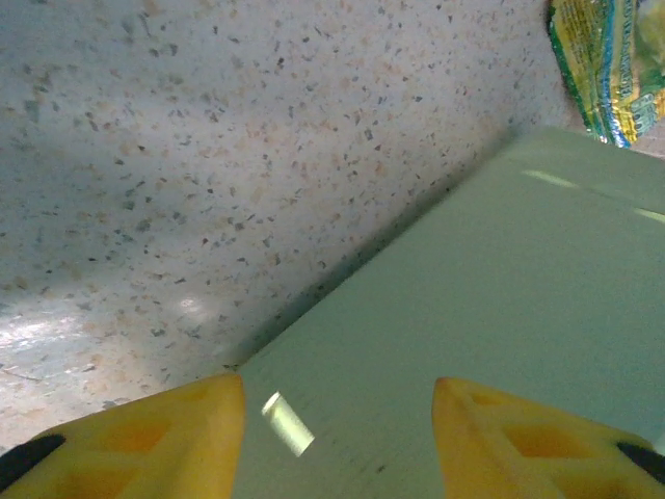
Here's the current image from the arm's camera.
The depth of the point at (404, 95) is 6in.
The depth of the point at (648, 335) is 5in.
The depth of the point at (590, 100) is 9in.
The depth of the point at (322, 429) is 5in.
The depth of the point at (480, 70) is 7in.
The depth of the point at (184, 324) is 5in.
